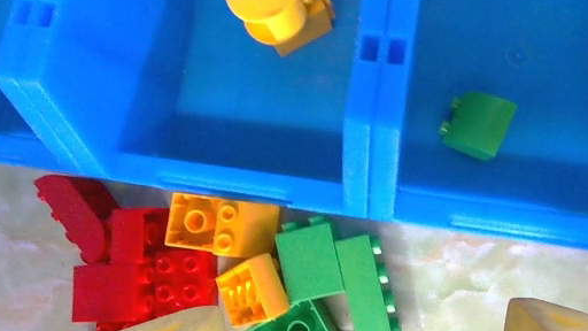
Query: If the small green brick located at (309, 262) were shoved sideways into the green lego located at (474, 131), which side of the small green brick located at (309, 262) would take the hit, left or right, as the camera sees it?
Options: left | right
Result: right
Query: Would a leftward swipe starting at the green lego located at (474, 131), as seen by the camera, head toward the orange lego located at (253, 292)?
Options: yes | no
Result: yes
